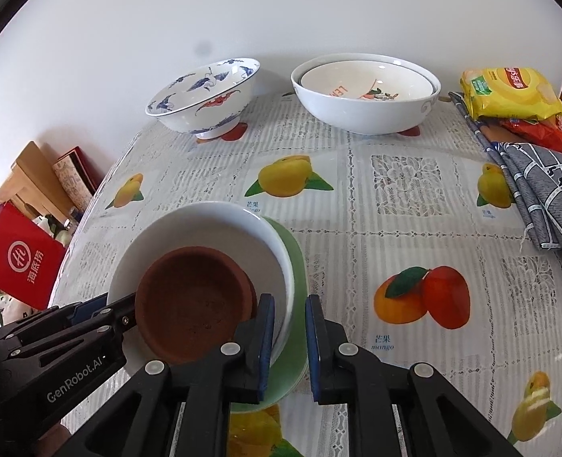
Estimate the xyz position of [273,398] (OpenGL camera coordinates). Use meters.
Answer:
(-0.005, -0.095, -0.114)

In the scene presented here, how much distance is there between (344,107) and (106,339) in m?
0.269

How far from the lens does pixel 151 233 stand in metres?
0.157

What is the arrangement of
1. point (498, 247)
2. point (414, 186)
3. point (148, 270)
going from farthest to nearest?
point (414, 186) > point (498, 247) > point (148, 270)

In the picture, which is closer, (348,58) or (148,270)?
(148,270)

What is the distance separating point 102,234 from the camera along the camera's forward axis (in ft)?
0.930

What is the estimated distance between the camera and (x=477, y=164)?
8.75 inches

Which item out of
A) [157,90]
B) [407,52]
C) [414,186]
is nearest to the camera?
[414,186]

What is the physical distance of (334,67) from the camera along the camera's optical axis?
0.321m

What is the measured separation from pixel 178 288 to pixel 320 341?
10.2cm

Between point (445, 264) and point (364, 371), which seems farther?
point (445, 264)

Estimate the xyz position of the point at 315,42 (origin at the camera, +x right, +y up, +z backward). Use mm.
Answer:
(53, 313, -325)

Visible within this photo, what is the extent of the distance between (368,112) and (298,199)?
0.118m

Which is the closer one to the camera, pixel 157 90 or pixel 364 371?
pixel 364 371

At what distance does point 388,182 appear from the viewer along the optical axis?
23.3 cm

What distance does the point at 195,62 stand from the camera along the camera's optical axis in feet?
1.209

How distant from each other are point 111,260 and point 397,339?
0.314 m

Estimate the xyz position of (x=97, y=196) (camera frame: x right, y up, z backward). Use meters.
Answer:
(-0.326, 0.060, -0.346)

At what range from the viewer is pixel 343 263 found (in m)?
0.195

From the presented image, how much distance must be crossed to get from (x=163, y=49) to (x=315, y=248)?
465 millimetres

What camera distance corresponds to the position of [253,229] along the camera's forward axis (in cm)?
15.1

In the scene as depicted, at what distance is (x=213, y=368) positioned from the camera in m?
0.066

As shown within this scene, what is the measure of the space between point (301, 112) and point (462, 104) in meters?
0.275
